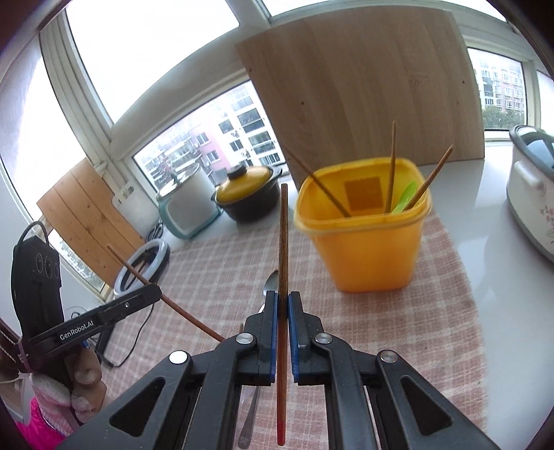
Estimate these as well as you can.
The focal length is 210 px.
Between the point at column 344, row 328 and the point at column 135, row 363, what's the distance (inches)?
17
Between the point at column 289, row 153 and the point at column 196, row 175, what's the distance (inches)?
10
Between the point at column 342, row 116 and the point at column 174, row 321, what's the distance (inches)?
22
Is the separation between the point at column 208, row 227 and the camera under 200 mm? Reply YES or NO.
NO
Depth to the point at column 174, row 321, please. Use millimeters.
380
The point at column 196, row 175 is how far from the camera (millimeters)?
543
